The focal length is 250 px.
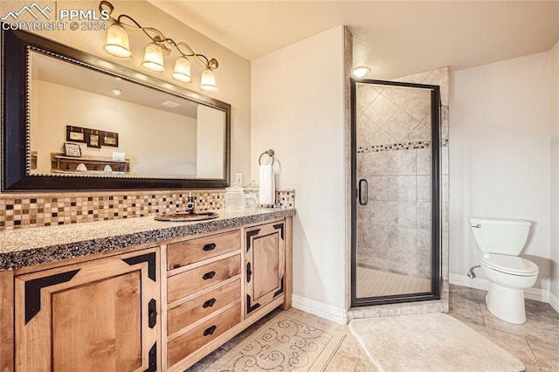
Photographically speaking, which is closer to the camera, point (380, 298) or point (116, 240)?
point (116, 240)

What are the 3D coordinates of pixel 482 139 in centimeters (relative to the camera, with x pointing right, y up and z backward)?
(211, 49, -262)

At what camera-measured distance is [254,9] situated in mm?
1813

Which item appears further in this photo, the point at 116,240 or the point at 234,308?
the point at 234,308

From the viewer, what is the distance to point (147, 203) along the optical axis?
1.76 metres

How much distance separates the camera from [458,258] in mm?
2768

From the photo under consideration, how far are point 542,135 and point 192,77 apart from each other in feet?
10.6

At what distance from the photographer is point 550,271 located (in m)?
2.32

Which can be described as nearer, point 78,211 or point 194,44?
point 78,211

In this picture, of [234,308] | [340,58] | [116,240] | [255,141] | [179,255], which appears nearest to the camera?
[116,240]

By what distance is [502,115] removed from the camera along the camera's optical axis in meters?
2.53

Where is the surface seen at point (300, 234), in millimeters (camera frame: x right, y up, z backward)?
(192, -434, -2256)

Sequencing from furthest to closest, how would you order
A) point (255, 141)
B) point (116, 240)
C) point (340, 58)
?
1. point (255, 141)
2. point (340, 58)
3. point (116, 240)

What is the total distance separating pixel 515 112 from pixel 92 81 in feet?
11.7

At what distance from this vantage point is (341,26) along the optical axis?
6.58 feet

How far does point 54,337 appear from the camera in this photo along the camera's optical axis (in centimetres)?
95

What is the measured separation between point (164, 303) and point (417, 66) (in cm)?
311

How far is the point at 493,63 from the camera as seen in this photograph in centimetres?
257

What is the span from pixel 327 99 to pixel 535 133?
81.5 inches

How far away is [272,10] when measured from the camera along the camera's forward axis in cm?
182

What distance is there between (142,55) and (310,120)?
1335 millimetres

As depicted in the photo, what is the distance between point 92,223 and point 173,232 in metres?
0.55

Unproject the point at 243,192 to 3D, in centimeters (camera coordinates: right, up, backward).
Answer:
(-33, -6, -227)
